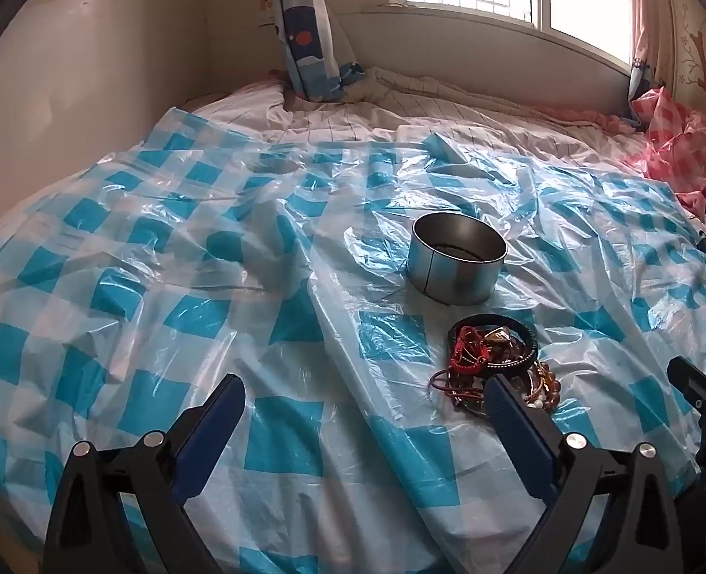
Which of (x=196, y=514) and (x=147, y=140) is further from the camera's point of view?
(x=147, y=140)

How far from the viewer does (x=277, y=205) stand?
0.359 m

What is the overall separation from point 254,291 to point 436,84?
1042 mm

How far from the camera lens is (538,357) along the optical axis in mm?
222

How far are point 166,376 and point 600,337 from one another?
15.35 inches

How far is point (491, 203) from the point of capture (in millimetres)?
416

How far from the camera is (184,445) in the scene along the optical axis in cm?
6.3

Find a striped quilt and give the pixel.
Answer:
(412,115)

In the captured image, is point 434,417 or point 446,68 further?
point 446,68

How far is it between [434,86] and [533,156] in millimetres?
490

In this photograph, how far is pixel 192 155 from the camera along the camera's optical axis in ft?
1.574

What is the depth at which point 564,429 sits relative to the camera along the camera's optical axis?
0.506 ft

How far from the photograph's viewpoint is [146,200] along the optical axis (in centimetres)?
34.9

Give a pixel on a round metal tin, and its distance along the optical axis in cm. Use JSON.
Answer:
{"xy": [455, 262], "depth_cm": 25.0}

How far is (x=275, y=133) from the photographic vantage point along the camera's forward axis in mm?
689

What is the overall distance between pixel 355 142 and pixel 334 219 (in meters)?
0.341

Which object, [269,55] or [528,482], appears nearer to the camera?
[528,482]

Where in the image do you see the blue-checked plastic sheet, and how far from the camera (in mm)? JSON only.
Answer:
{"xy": [278, 346], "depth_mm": 237}

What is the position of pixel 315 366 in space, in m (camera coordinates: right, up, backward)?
(-0.028, -0.059, -0.216)

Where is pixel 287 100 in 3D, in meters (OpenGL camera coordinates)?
(-0.217, 0.606, -0.817)
